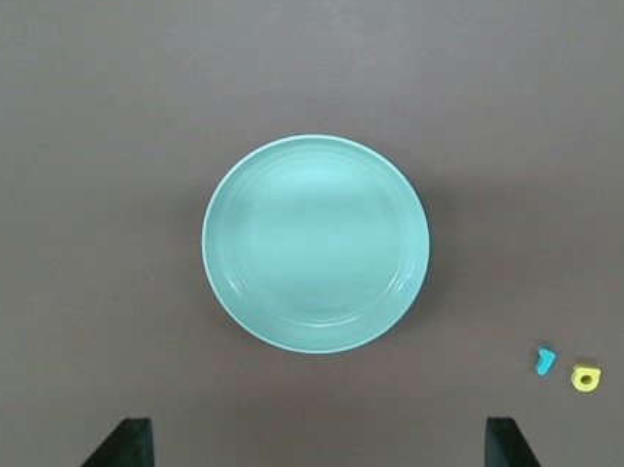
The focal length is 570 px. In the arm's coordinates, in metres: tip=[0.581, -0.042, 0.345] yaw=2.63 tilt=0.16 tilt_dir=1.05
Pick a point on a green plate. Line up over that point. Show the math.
Green plate: pixel (316, 243)
Where the gripper would land: (344, 192)
Offset right in the image ≈ -0.026 m
Offset up in the image ≈ -0.047 m
Image right, in the arm's axes = (cos(yaw), sin(yaw)) = (cos(2.63), sin(2.63)) = (-0.872, 0.490)
Image up, in the arm's axes = (-sin(yaw), cos(yaw)) = (-0.490, -0.872)
Move = offset right × image right + offset up × image up = -0.026 × (-0.872, 0.490) + (-0.047) × (-0.490, -0.872) = (0.046, 0.028) m
Target = tip + move = (0.581, -0.042) + (0.046, 0.028) = (0.627, -0.014) m
Distance to move = √(0.046² + 0.028²) = 0.054 m
Lined up to begin with (within 0.02 m)? 0.054 ≥ 0.02, so no
